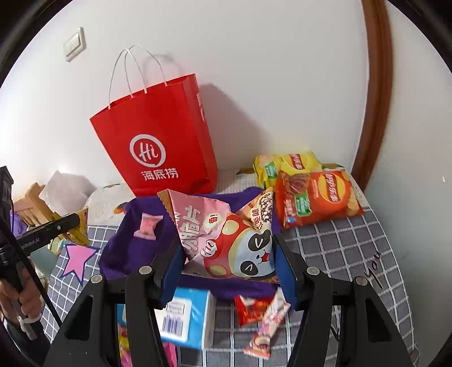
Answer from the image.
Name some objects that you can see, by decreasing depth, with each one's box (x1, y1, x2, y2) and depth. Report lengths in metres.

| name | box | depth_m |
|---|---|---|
| yellow chip bag | [253, 152, 322, 189] | 0.386 |
| pink wrapped candy bar | [134, 213, 163, 241] | 0.354 |
| purple cloth | [99, 187, 281, 300] | 0.318 |
| red chip bag | [275, 171, 364, 229] | 0.312 |
| red paper bag | [90, 74, 217, 196] | 0.299 |
| red snack packet | [234, 295, 272, 326] | 0.206 |
| blue white box | [117, 288, 216, 349] | 0.179 |

